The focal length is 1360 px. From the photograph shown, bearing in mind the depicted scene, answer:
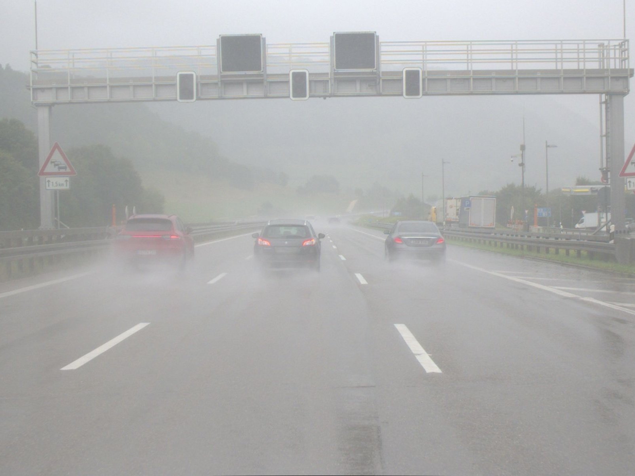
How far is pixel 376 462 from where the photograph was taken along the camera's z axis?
147ft

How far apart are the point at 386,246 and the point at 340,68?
6048mm

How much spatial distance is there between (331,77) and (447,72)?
383cm

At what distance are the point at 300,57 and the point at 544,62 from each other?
8046 millimetres

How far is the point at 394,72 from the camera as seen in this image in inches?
1763

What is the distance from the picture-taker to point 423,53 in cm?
4462

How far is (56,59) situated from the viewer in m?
40.7

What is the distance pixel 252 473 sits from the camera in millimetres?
44800

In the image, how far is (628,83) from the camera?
45173mm

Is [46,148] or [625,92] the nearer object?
[46,148]

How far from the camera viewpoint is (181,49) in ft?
146

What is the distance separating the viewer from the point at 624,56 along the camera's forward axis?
4492 cm

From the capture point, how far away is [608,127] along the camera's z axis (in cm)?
4136

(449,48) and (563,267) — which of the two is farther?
(449,48)

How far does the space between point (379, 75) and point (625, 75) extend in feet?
26.8

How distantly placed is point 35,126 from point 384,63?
11573 mm

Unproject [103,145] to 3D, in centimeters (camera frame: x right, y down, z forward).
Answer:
(-648, -277, 4111)

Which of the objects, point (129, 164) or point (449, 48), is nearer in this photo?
point (129, 164)

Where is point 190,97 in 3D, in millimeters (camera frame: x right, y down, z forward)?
(-4181, -4582, 44694)

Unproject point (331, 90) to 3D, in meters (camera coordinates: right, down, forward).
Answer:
(0.48, -4.86, 45.03)

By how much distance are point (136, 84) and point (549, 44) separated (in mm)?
13643
